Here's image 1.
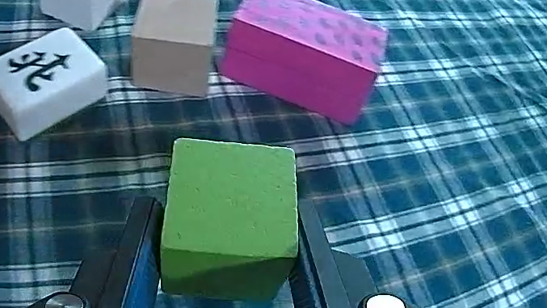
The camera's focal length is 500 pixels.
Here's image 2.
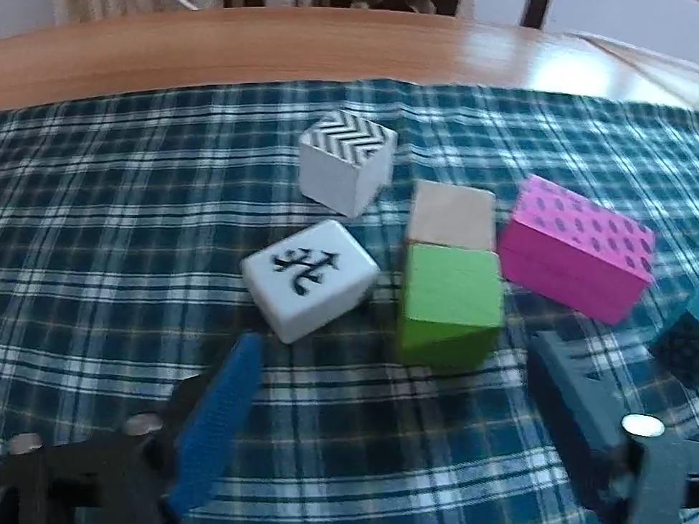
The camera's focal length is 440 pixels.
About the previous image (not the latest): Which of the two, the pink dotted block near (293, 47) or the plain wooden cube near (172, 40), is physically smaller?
plain wooden cube
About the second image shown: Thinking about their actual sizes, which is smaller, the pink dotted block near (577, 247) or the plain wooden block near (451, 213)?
plain wooden block
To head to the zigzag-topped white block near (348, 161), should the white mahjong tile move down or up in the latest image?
up
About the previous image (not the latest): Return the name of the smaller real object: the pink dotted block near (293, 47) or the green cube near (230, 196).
green cube
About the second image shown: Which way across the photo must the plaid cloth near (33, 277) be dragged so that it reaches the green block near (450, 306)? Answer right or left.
right
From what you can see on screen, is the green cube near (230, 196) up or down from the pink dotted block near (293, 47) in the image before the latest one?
down
